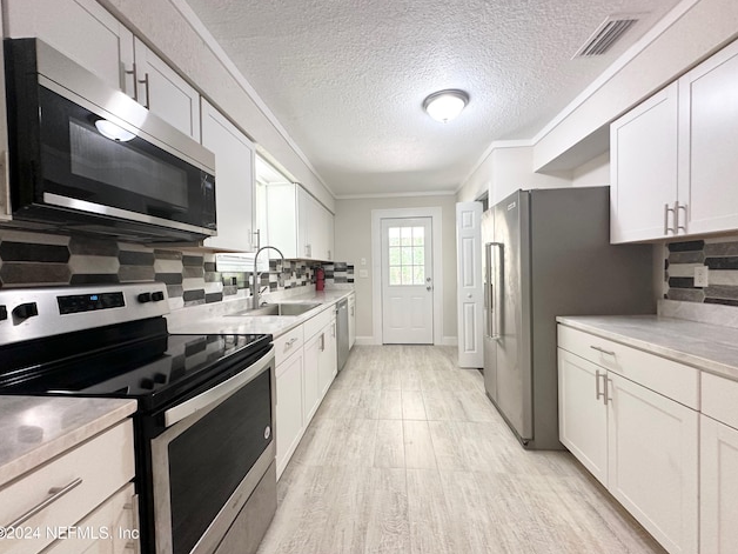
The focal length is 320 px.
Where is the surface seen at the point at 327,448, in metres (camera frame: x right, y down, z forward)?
(-0.28, 1.14, 2.16)

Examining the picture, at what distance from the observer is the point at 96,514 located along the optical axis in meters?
0.66

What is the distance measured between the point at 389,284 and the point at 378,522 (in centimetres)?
373

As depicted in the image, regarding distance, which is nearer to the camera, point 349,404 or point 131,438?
point 131,438

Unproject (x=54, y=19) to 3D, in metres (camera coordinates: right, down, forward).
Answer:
(-0.88, -0.72, 0.90)

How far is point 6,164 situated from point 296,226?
251cm

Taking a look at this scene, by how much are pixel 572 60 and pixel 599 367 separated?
1718 mm

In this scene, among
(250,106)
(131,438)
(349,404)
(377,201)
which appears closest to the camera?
(131,438)

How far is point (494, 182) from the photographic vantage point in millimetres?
3091

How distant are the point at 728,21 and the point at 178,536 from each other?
2.60m

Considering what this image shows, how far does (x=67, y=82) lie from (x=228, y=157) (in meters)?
1.01

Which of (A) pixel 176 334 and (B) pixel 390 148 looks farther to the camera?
(B) pixel 390 148

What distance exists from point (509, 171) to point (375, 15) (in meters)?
2.04

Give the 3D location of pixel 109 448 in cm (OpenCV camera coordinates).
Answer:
(-55, 37, 69)

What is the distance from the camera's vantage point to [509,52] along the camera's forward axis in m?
1.76

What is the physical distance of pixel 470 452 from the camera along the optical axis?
209cm

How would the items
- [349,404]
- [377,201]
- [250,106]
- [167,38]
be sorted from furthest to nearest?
[377,201]
[349,404]
[250,106]
[167,38]

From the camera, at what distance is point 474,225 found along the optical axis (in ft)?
12.4

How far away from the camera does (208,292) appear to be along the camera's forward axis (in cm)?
208

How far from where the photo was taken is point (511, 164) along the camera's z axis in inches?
120

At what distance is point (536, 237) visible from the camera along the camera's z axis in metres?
2.07

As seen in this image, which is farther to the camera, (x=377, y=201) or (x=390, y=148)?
(x=377, y=201)

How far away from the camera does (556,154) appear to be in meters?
2.59
